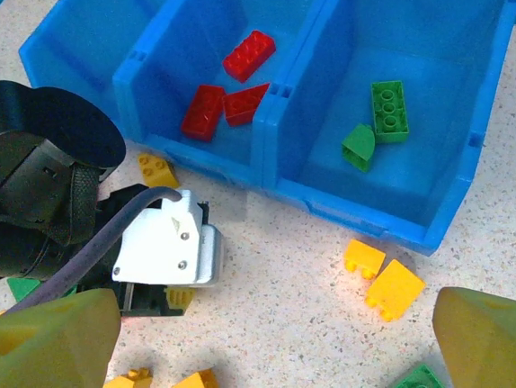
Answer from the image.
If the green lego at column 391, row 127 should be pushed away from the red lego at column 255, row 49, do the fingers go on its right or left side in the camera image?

left

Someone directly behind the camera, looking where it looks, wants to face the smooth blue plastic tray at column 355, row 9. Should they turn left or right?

right

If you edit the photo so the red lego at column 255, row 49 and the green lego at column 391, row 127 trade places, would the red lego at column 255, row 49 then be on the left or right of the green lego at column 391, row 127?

right

